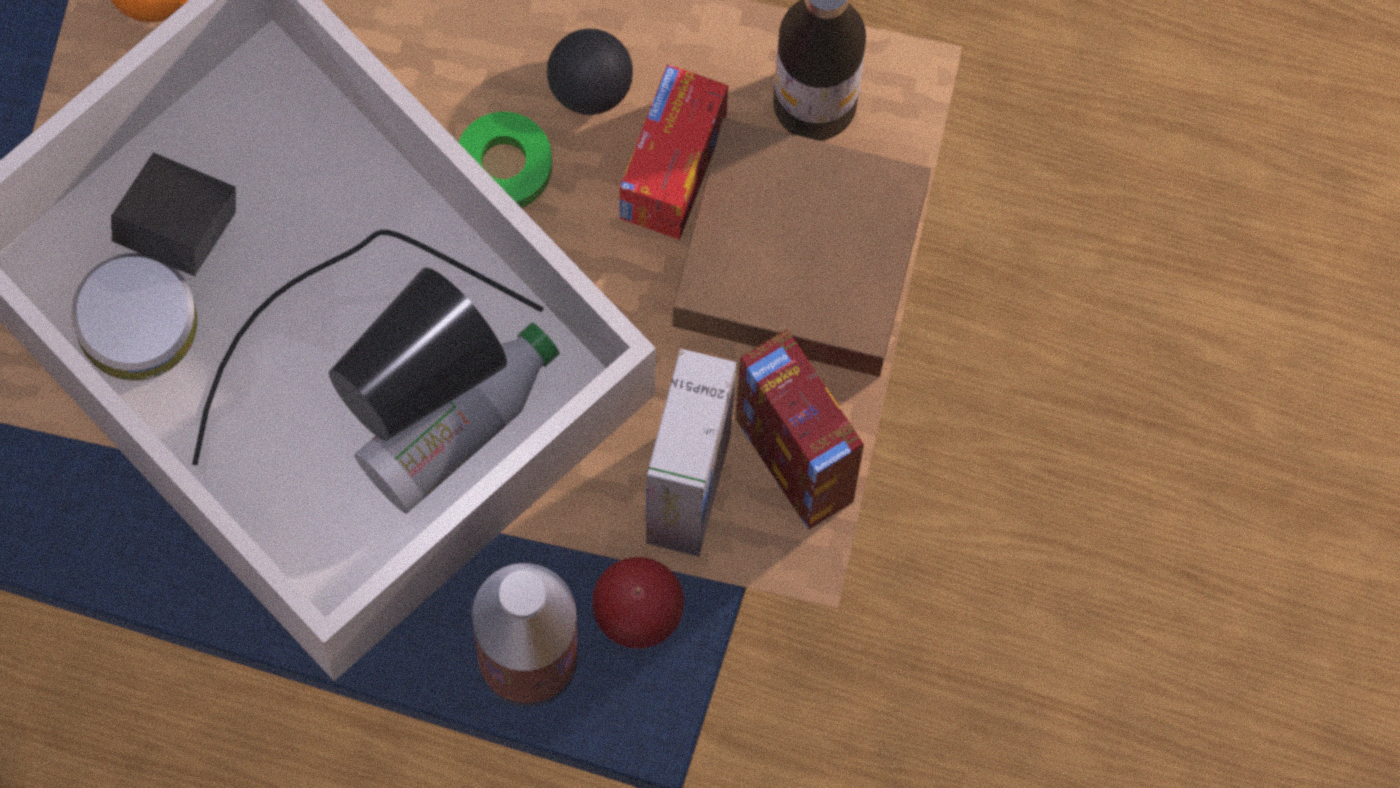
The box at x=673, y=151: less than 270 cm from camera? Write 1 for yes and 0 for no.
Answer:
0
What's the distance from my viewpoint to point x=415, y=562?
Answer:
Depth: 333 cm.
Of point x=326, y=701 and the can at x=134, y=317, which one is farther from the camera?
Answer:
Point x=326, y=701.
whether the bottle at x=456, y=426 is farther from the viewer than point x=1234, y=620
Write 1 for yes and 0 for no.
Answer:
0
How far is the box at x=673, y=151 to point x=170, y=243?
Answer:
Roughly 35 cm.
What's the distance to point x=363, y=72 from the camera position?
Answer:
That's 343 cm.
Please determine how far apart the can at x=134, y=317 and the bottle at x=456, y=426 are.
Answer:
I get 24 cm.
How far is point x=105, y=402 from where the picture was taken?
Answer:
Estimated at 336 cm.
